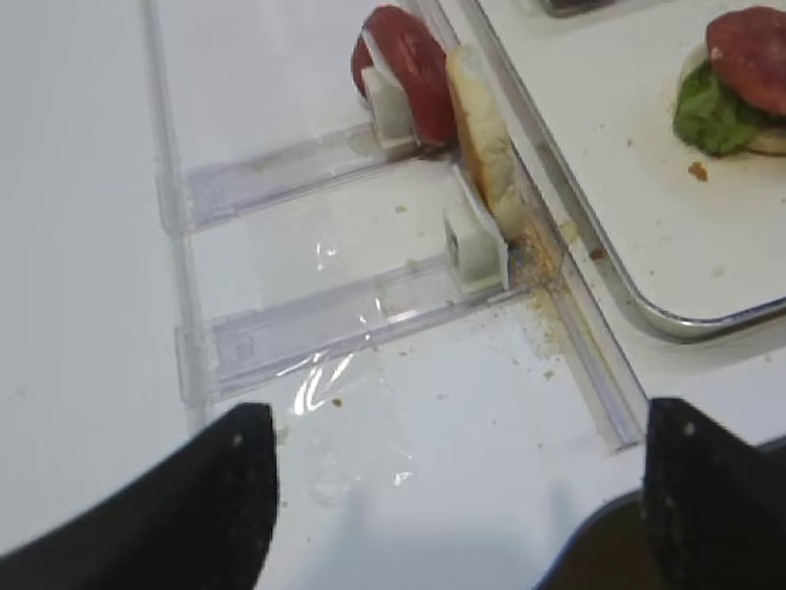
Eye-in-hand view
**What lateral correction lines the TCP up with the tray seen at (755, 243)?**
right 142mm

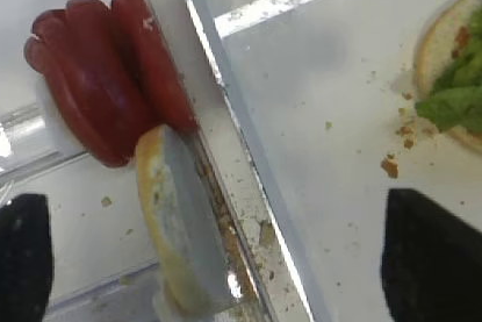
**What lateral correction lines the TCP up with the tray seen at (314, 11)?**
right 55mm

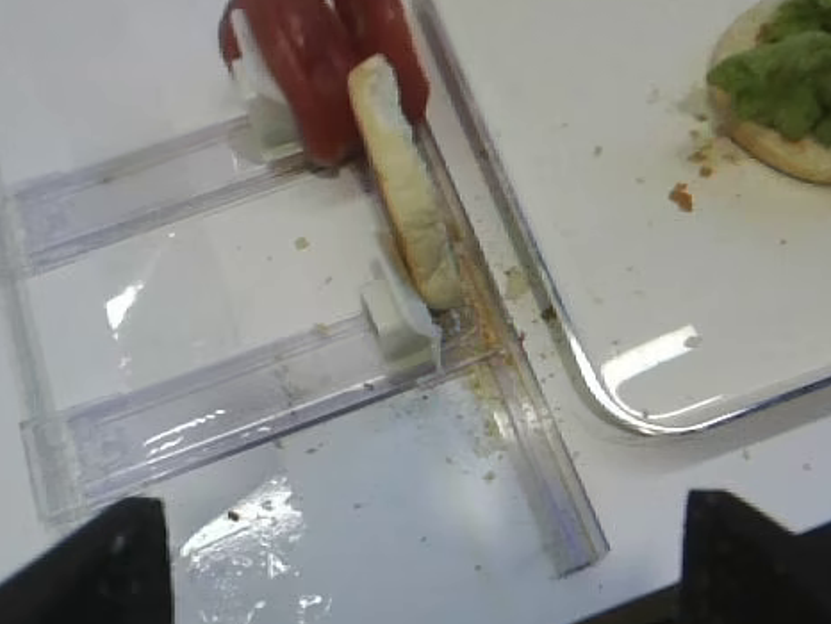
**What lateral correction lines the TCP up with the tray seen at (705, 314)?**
right 110mm

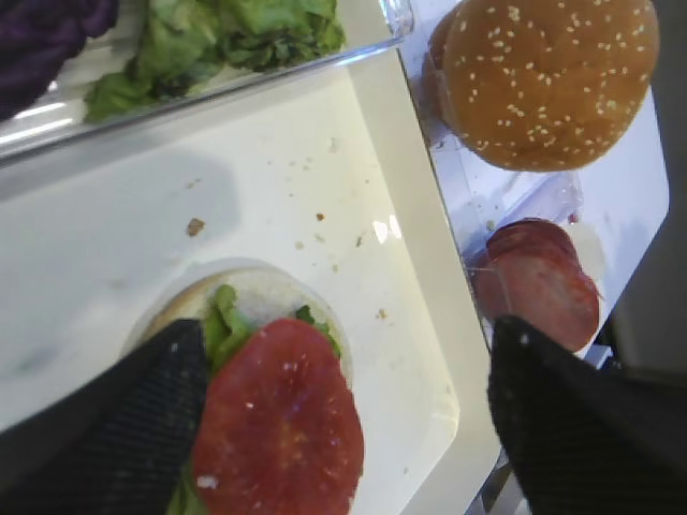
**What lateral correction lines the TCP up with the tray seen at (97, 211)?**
left 78mm

